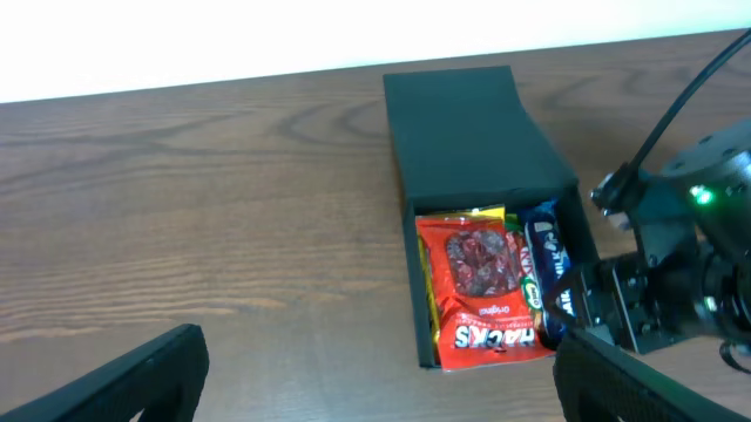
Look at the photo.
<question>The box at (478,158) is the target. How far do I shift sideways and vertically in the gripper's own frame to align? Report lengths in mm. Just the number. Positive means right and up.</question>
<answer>[+122, -76]</answer>
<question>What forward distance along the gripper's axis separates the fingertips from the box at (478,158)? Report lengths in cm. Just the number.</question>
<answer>37.8</answer>
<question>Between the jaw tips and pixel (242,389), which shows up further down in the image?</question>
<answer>pixel (242,389)</answer>
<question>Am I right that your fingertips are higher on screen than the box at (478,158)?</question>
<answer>no</answer>
